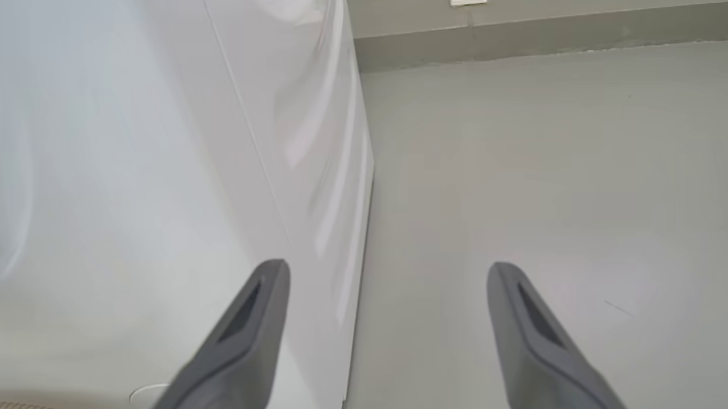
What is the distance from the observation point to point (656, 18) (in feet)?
2.948

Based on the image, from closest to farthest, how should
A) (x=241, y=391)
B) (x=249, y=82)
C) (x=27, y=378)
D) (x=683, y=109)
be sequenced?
1. (x=241, y=391)
2. (x=249, y=82)
3. (x=27, y=378)
4. (x=683, y=109)

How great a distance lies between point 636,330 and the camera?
48.1 cm

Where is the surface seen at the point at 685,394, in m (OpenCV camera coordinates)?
(0.280, 0.166, 0.424)

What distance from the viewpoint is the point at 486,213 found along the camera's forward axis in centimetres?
64.8

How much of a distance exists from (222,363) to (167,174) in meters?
0.184

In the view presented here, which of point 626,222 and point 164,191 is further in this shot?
point 626,222

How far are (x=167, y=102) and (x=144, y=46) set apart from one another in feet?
0.078

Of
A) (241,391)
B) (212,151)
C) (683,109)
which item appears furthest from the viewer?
(683,109)

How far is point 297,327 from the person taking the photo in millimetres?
336

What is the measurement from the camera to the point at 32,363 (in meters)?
0.370

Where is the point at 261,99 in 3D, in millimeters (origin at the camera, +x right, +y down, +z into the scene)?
(-60, -61, 301)

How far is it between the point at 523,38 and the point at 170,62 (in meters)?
0.862

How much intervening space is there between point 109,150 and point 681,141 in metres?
0.719

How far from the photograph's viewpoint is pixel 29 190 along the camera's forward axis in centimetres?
25.6

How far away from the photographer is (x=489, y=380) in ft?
1.534

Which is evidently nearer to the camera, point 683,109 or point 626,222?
point 626,222

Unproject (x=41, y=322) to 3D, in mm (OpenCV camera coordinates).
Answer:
(-211, 78, 330)

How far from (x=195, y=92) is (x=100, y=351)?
223 millimetres

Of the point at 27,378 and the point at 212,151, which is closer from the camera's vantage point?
the point at 212,151

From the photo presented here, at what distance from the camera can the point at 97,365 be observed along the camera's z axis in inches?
14.24

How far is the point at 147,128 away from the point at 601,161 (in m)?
0.625

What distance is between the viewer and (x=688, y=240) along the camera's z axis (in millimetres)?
556
